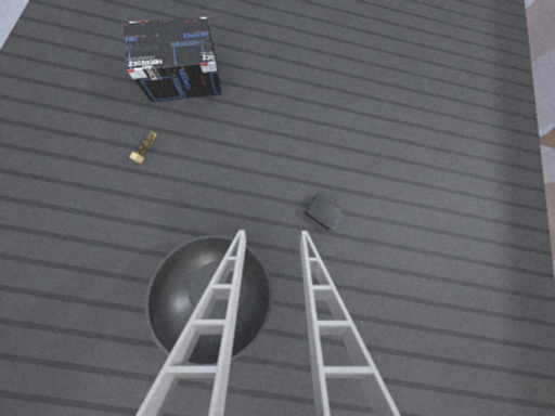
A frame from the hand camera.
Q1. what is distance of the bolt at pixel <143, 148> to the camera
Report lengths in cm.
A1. ~24.0 cm

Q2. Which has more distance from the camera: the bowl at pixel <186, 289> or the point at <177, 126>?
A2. The point at <177, 126>

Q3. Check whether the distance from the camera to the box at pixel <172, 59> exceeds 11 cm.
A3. Yes

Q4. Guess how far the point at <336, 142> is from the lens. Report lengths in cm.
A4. ~27.5 cm

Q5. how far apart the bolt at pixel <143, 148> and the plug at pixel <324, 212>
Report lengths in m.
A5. ~0.233 m

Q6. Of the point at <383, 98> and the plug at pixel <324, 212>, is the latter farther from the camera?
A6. No

